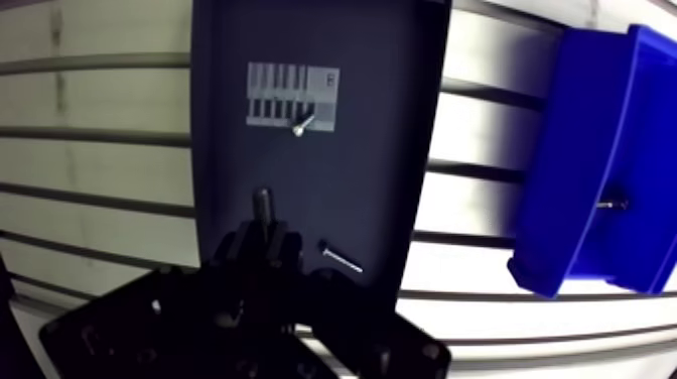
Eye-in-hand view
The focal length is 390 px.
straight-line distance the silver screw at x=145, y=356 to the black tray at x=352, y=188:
16.6 centimeters
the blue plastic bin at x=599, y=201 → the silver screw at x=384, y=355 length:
22.5 centimeters
